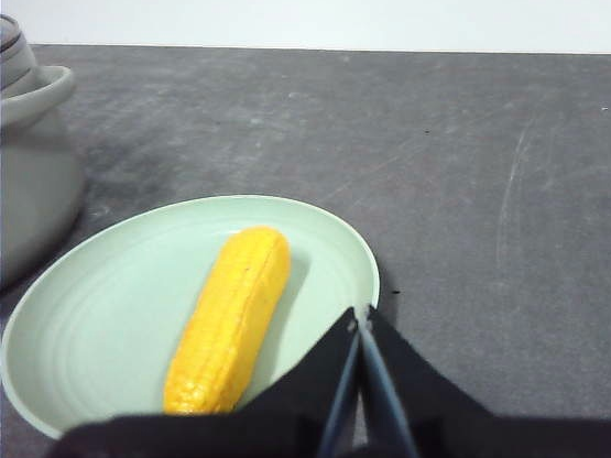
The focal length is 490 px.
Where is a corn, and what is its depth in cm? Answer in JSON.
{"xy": [209, 375], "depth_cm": 21.9}
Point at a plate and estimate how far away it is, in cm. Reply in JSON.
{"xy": [91, 337], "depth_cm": 28.2}
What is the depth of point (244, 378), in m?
0.24
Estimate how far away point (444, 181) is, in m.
0.42
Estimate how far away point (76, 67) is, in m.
0.72
